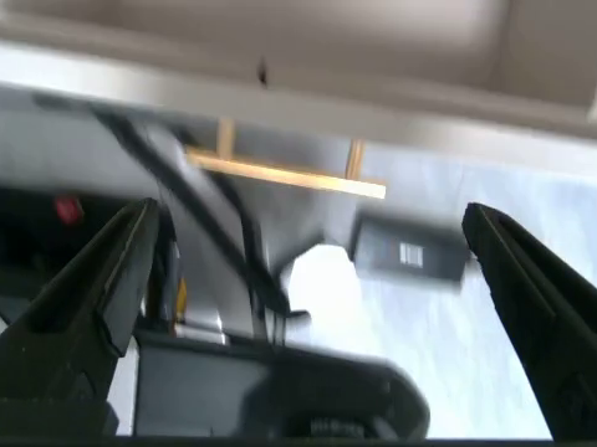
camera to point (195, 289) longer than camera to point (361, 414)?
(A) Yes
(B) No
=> A
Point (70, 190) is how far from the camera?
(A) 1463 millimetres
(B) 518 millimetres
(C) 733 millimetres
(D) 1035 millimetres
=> B
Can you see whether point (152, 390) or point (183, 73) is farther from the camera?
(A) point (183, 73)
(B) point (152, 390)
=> B
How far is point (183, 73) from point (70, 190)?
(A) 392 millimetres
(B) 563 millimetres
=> A
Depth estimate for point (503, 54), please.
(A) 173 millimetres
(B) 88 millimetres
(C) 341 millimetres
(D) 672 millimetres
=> C
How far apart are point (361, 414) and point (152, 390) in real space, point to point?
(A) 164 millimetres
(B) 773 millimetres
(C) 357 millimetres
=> A
